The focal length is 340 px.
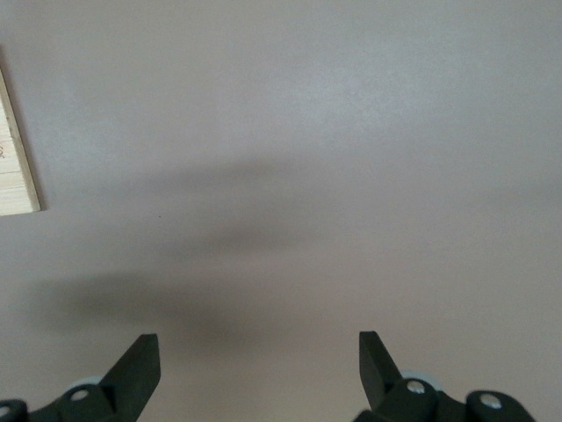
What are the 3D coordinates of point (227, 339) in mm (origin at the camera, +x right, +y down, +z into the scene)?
(-93, 215, 572)

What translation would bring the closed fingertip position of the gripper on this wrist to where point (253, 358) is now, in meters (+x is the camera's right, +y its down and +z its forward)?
(-0.040, 0.189, 0.414)

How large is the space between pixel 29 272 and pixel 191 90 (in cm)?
40.6

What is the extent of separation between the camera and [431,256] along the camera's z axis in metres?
0.52

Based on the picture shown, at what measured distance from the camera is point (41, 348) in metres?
0.59

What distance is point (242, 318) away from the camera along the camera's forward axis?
0.56m

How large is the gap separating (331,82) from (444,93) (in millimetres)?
156

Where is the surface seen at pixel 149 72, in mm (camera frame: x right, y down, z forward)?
(-188, -197, 476)

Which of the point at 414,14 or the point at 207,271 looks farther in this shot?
the point at 207,271

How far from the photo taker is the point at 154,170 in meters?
0.51

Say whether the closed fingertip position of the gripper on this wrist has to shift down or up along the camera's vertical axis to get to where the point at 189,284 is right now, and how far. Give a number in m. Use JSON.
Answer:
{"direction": "down", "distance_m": 0.057}

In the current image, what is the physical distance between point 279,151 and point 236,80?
115 mm

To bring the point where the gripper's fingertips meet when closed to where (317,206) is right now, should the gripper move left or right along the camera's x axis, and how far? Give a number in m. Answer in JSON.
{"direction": "right", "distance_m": 0.062}

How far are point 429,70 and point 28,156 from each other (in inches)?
23.47

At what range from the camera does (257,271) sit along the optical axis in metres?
0.54

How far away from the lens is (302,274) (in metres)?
0.54

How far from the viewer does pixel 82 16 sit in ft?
1.51

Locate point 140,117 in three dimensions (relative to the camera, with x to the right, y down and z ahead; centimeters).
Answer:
(-20.8, -13.8, 49.1)

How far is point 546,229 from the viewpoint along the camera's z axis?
1.645 feet

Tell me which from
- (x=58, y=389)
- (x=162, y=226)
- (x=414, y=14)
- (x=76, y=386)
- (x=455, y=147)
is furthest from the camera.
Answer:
(x=58, y=389)

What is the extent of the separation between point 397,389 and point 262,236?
0.42 metres

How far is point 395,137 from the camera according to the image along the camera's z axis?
0.48 metres

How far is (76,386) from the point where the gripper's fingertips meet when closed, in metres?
0.08

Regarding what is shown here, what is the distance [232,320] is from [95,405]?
0.48 metres

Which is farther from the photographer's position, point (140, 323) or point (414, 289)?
point (140, 323)

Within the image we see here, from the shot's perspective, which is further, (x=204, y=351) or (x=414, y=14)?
(x=204, y=351)

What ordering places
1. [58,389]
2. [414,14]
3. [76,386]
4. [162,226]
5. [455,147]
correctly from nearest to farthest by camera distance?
1. [76,386]
2. [414,14]
3. [455,147]
4. [162,226]
5. [58,389]
